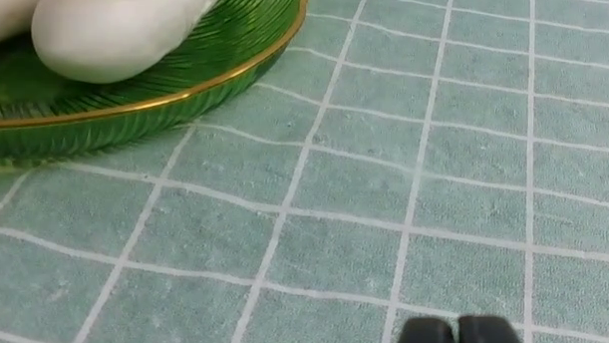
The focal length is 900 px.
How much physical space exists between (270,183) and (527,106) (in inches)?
5.43

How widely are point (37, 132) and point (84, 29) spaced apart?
0.060 metres

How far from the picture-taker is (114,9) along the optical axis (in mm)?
387

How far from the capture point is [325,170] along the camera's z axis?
1.239ft

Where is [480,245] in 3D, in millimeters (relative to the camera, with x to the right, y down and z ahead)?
(68, 29, 343)

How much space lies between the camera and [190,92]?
1.172ft

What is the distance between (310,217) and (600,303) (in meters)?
0.114

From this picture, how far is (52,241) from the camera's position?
0.335 meters

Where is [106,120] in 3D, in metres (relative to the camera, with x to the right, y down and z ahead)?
(-0.072, -0.019, 0.344)

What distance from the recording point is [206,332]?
306 millimetres

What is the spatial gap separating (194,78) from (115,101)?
37mm

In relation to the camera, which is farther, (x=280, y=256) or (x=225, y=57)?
(x=225, y=57)

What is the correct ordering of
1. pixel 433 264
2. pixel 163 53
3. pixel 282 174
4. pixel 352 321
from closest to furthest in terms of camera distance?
pixel 352 321 < pixel 433 264 < pixel 282 174 < pixel 163 53

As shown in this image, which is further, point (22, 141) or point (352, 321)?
point (22, 141)

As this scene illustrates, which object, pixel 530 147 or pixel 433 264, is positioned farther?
pixel 530 147

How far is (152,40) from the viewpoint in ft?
1.321

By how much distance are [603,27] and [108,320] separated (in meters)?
0.324

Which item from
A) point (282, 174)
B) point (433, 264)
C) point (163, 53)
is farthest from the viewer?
point (163, 53)

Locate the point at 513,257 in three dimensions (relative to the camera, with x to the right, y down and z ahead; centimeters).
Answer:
(7.9, 3.3, 33.7)

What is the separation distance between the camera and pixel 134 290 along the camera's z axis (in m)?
0.322

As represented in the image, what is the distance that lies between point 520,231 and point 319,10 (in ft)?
0.639

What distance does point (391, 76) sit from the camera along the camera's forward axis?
0.441 meters

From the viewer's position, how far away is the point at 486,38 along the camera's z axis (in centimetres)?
47.6
